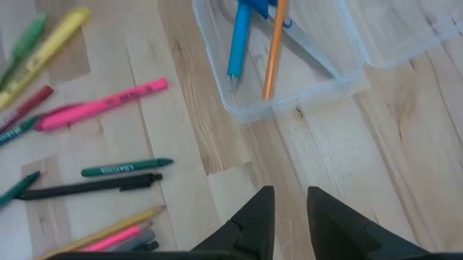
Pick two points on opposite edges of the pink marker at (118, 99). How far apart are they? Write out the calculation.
Real span ≈ 14.1 cm
Opposite edges: (34, 127), (167, 83)
Span in the image = √((167 − 34)² + (127 − 83)²) = 140 px
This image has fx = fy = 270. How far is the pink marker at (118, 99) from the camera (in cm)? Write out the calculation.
Distance from the camera = focal length × real span / span in the image = 270 × 14.1 / 140 = 27.2 cm
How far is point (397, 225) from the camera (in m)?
0.23
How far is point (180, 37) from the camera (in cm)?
28.2
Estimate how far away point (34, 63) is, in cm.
28.0
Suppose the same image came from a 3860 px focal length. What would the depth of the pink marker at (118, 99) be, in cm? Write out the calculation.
Distance from the camera = focal length × real span / span in the image = 3860 × 14.1 / 140 = 388.8 cm
